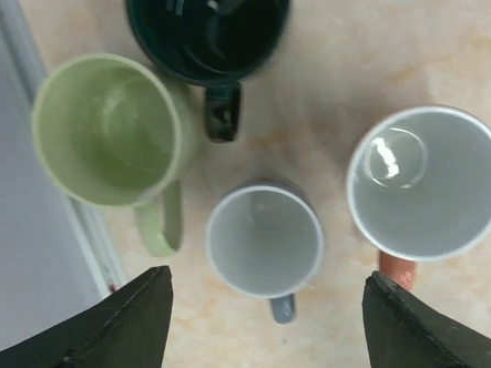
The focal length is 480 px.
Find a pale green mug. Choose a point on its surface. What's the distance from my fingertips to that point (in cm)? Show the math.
Where the fingertips would meet: pixel (262, 284), depth ~ 14.9 cm
Pale green mug: pixel (115, 116), depth ~ 35.0 cm
Ahead = object depth - fingertip depth = 35.0 - 14.9 = 20.1 cm
Right of the fingertips ~ -10.8 cm
Down from the fingertips ~ -9.6 cm
Total distance = sqrt(ahead**2 + right**2 + down**2) = sqrt(20.1**2 + (-10.8)**2 + (-9.6)**2) = 24.8 cm
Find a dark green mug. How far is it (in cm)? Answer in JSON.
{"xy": [207, 2], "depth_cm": 32.5}
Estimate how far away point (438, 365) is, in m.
0.084
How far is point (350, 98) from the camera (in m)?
0.334
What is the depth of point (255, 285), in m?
0.288
